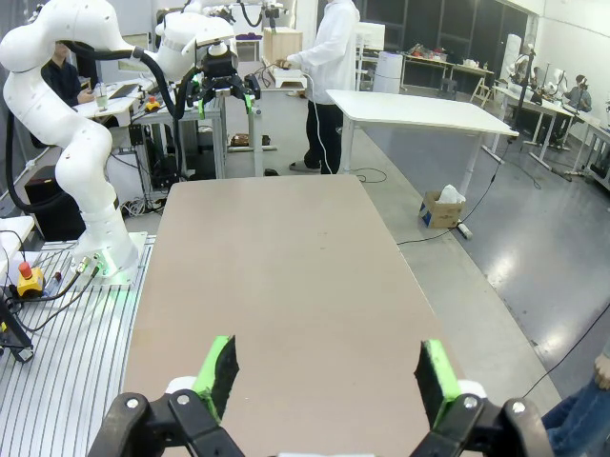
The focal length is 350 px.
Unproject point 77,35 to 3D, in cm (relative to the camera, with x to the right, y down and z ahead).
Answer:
(-50.0, -45.1, 53.8)

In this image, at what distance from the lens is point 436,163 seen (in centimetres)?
340.1

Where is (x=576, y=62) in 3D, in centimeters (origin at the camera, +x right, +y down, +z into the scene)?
(443.0, -291.9, 377.3)

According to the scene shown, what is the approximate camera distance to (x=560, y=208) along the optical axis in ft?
9.528

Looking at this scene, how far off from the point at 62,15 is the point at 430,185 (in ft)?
9.935

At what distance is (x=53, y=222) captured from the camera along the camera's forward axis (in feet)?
6.536

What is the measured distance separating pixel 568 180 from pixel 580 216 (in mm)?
1068

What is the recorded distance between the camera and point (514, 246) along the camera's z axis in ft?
7.726

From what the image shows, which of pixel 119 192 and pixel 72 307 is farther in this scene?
pixel 119 192

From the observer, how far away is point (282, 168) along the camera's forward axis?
9.812ft

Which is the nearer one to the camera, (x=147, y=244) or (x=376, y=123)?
(x=147, y=244)

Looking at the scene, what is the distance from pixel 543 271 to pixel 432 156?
73.43 inches

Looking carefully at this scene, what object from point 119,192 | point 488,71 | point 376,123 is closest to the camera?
point 376,123

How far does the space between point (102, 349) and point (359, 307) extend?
61.1 cm

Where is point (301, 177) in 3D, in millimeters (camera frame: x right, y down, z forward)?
(-11, -204, 1091)

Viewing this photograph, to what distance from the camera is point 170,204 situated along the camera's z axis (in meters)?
0.943

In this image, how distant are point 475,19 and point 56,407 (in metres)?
7.634

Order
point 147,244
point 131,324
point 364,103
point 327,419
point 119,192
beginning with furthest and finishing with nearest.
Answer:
point 119,192, point 364,103, point 147,244, point 131,324, point 327,419

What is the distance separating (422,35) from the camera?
18.009 feet

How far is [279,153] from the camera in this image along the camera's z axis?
128.05 inches

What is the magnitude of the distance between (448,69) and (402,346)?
22.696ft

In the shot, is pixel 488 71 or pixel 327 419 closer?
pixel 327 419

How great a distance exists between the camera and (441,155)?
361.4cm
